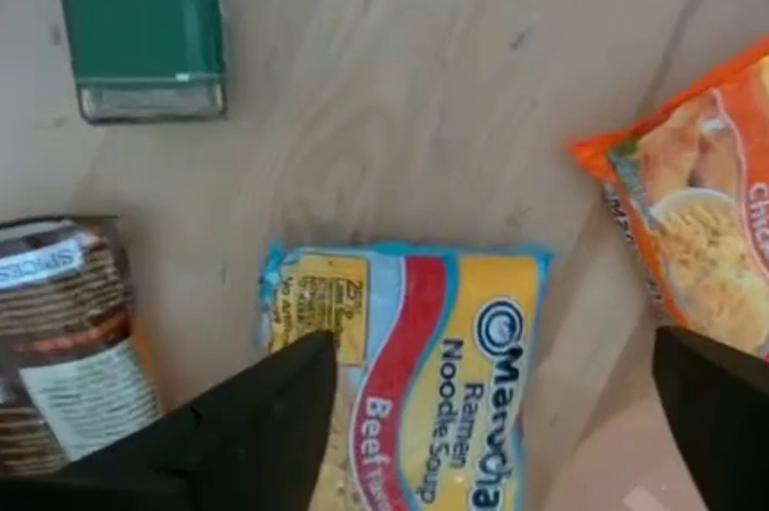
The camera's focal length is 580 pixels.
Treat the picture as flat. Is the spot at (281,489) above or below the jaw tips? below
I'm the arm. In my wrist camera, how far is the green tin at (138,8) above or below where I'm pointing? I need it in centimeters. up 6.3cm
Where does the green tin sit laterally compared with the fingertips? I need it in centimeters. left 9.4cm
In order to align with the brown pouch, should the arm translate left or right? left
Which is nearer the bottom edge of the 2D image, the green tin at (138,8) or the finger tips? the finger tips
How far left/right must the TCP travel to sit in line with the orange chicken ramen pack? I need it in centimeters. right 11.9cm
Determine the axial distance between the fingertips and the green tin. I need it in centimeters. around 7.6cm
